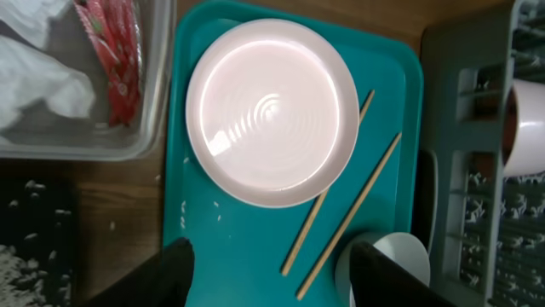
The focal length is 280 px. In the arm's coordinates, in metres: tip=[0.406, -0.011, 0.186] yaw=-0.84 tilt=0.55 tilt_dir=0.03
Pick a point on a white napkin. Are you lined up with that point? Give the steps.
White napkin: at (37, 78)
Going straight down, the gripper lands at: (200, 179)
Error right in the picture ≈ -0.113 m
Error up in the picture ≈ 0.079 m
Picture right, in the arm's axes = (cos(yaw), sin(yaw)) = (cos(-0.84), sin(-0.84)) = (0.667, -0.745)
Picture up, in the arm's axes = (-sin(yaw), cos(yaw)) = (0.745, 0.667)
Move = error right × picture right + error up × picture up = -0.113 × (0.667, -0.745) + 0.079 × (0.745, 0.667) = (-0.017, 0.137) m
New position = tip + move = (0.406, -0.011) + (-0.017, 0.137) = (0.389, 0.126) m
Distance to move = √((-0.017)² + 0.137²) = 0.138 m
Lined up (within 0.02 m)? 0.138 ≥ 0.02, so no
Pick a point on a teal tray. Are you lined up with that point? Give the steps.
Teal tray: at (241, 234)
Going straight down, the gripper lands at: (200, 179)
Error right in the picture ≈ 0.042 m
Error up in the picture ≈ -0.059 m
Picture right, in the arm's axes = (cos(yaw), sin(yaw)) = (cos(-0.84), sin(-0.84)) = (0.667, -0.745)
Picture up, in the arm's axes = (-sin(yaw), cos(yaw)) = (0.745, 0.667)
Move = error right × picture right + error up × picture up = 0.042 × (0.667, -0.745) + (-0.059) × (0.745, 0.667) = (-0.016, -0.071) m
New position = tip + move = (0.406, -0.011) + (-0.016, -0.071) = (0.390, -0.082) m
Distance to move = √((-0.016)² + (-0.071)²) = 0.073 m
Lined up (within 0.02 m)? 0.073 ≥ 0.02, so no
